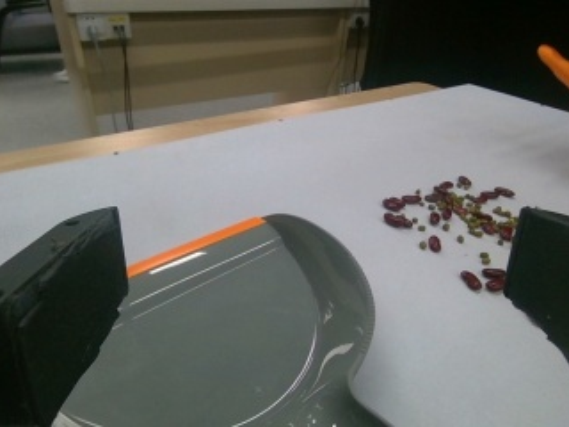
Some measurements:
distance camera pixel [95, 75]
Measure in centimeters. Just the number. 137.1
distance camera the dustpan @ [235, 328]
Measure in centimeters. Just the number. 20.7
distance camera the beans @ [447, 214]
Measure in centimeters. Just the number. 31.2
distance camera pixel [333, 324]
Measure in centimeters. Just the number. 20.2
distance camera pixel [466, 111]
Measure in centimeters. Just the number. 55.8
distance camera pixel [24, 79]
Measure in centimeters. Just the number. 295.0
